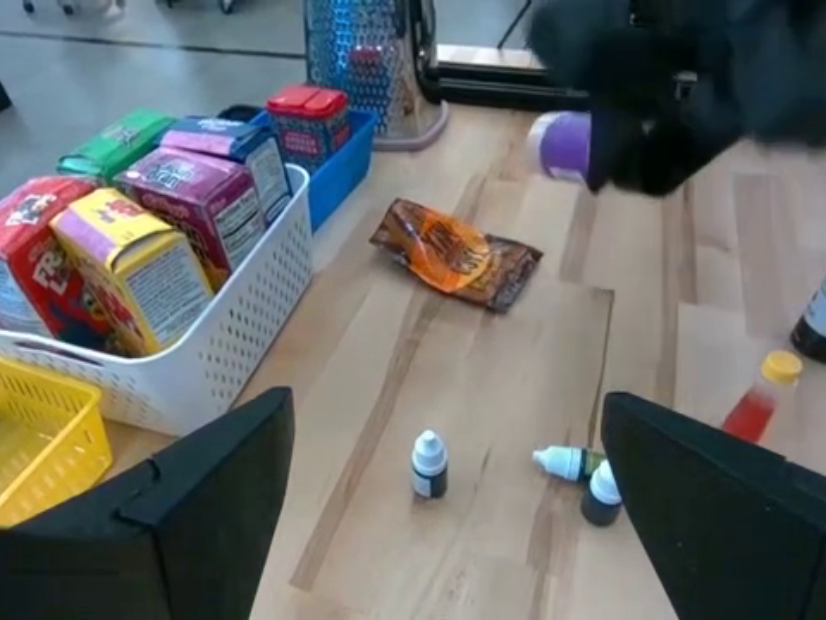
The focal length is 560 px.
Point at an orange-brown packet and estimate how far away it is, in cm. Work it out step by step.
Pixel: (475, 266)
Opposite edges: (380, 228), (524, 283)
Size in the image = √((524 − 380)² + (283 − 228)²) = 154 px
Actual size ≈ 11.9 cm
Depth = focal length × actual size ÷ size in the image = 560 × 11.9 ÷ 154 = 43.3 cm
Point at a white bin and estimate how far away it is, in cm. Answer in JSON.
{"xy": [174, 388], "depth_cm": 29.9}
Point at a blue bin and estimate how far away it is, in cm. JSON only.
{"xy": [343, 171], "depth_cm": 49.6}
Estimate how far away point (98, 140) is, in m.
0.346
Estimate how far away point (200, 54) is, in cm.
316.4
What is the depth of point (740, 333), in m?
0.375
